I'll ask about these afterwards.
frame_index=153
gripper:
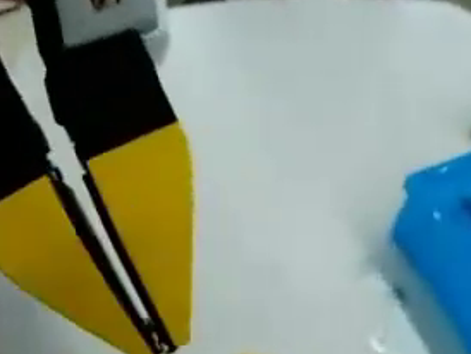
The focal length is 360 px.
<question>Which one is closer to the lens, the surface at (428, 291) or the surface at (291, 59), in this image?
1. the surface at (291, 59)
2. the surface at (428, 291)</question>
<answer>2</answer>
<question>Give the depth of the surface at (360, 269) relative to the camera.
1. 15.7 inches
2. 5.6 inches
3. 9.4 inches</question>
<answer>3</answer>
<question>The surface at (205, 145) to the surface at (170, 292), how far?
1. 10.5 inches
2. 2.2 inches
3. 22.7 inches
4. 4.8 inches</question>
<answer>1</answer>
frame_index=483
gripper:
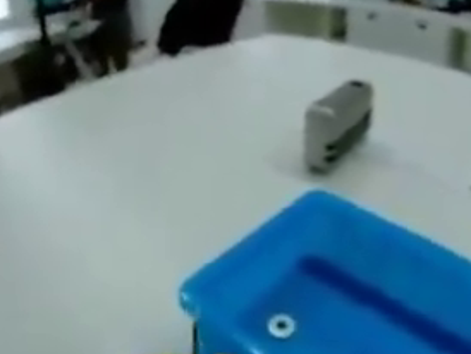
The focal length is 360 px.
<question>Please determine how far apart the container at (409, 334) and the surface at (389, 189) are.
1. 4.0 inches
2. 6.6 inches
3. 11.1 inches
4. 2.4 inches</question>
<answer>2</answer>
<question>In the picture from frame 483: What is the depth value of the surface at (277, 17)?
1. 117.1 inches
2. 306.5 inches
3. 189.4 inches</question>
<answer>1</answer>
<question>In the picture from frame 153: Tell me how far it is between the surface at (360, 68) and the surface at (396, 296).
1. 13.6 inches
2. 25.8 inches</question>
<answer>1</answer>
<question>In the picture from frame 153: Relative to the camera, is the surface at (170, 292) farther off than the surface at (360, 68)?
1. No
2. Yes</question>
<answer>1</answer>
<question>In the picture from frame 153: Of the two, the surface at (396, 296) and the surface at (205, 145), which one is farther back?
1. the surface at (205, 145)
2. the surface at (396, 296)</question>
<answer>1</answer>
